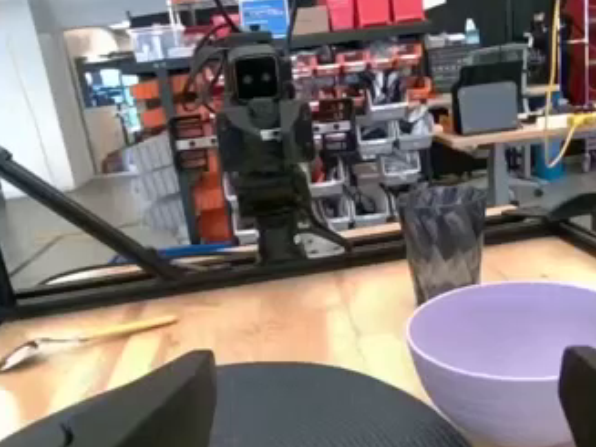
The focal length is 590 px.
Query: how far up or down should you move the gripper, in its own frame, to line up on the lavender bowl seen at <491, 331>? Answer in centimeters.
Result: down: 14.4 cm
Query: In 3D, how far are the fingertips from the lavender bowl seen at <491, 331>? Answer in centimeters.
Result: 35.6 cm
